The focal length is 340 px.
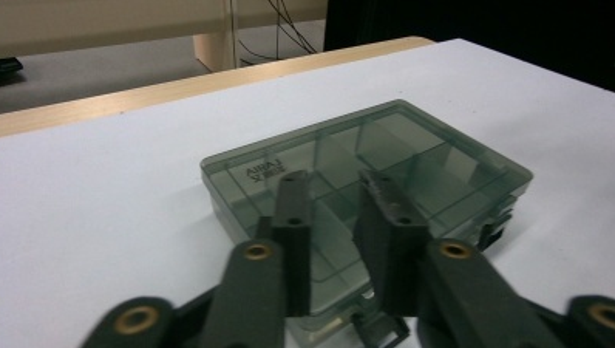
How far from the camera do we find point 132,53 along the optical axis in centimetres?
225.7

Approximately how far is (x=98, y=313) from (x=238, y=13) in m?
1.564

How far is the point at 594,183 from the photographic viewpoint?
0.310 m

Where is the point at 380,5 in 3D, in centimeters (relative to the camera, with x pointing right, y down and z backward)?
(26.3, -60.5, -119.6)

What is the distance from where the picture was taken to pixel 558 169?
1.067 ft

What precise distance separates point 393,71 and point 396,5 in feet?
2.679

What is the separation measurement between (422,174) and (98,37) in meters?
1.543

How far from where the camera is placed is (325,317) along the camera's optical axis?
152mm

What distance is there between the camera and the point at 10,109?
1.607 meters

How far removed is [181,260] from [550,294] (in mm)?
241

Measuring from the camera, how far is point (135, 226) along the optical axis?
0.240 meters

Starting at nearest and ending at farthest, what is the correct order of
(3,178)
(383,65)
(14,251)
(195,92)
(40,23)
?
(14,251)
(3,178)
(195,92)
(383,65)
(40,23)

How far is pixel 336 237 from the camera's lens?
0.189m

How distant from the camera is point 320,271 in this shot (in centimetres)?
17.1

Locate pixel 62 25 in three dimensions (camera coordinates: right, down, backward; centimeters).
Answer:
(-93.9, -56.9, -126.5)

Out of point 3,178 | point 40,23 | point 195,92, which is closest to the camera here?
point 3,178

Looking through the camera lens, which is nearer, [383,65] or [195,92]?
[195,92]

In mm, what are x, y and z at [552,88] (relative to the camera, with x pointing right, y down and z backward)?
(352, -122, -479)

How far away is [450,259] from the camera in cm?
6.8

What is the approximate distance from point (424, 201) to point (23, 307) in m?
0.271

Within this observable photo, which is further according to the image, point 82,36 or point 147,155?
point 82,36

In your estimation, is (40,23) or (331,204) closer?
(331,204)

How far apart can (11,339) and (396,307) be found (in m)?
0.208
